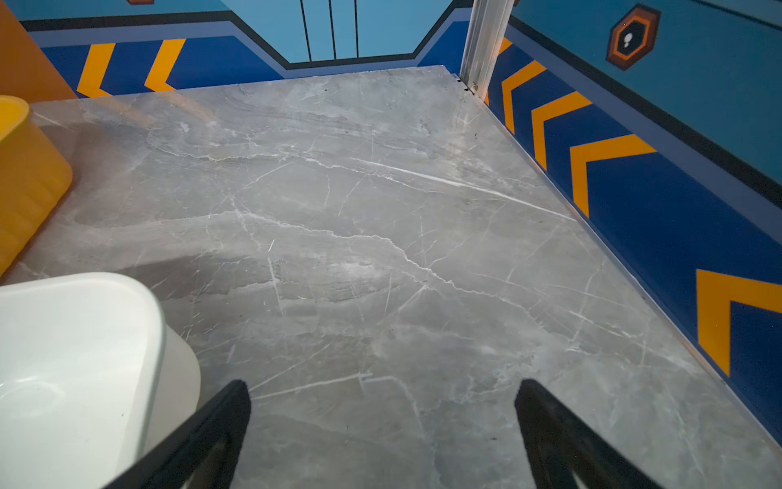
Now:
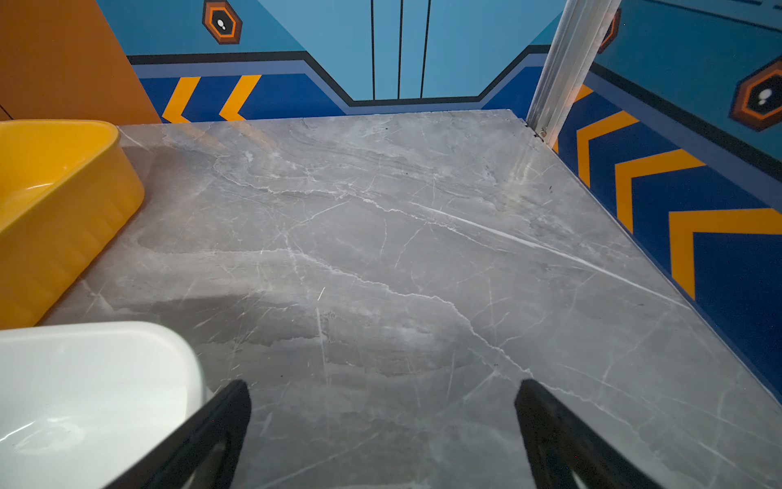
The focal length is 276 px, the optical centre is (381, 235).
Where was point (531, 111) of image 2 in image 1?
[463, 65]
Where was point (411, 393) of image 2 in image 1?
[356, 312]
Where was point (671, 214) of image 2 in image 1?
[571, 148]
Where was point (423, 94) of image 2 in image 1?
[359, 53]
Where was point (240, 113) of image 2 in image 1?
[168, 82]
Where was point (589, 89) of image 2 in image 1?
[509, 42]
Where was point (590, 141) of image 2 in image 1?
[512, 90]
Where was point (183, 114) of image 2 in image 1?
[102, 87]
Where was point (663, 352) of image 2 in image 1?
[552, 254]
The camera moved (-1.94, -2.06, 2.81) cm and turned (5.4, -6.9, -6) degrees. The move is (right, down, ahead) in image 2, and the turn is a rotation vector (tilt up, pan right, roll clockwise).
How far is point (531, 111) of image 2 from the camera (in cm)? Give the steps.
In image 1: (463, 65)
Lens distortion: small, but non-square pixels can throw off triangulation
Depth: about 44.2 cm
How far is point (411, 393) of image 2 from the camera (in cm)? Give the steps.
In image 1: (356, 312)
Lens distortion: small, but non-square pixels can throw off triangulation
Depth: about 16.8 cm
